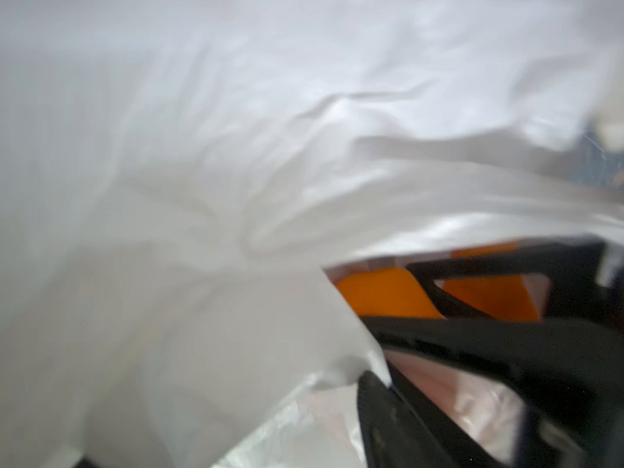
Give me the direct distance from pixel (592, 354) to pixel (496, 359). Answer in cm.
~1.7 cm

Find the depth of pixel (542, 353). Answer in cm.
~7.9 cm

How far into the scene is pixel (453, 350), counting from the camera? Answer in cm.
~9.7 cm

